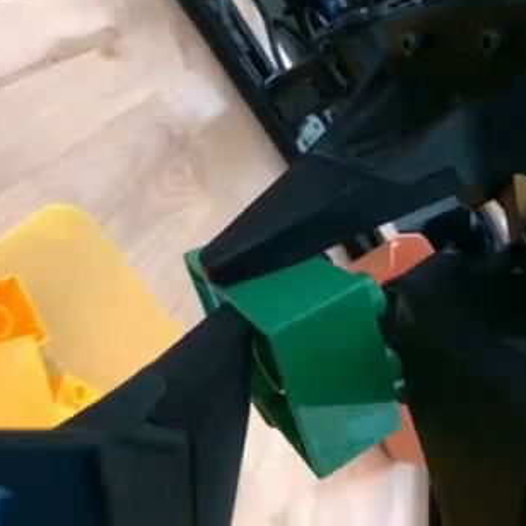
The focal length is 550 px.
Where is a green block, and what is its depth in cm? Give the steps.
Position in the image: (311, 304)
Edge pixels: (254, 365), (383, 299)
Apparent size = sqrt((383 - 254)^2 + (365 - 299)^2) = 145 px
Actual size ≈ 2.4 cm
Depth = focal length * actual size / apparent size = 550 * 2.4 / 145 = 9.1 cm
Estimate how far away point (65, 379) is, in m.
0.228
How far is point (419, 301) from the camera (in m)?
0.100
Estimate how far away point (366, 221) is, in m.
0.101
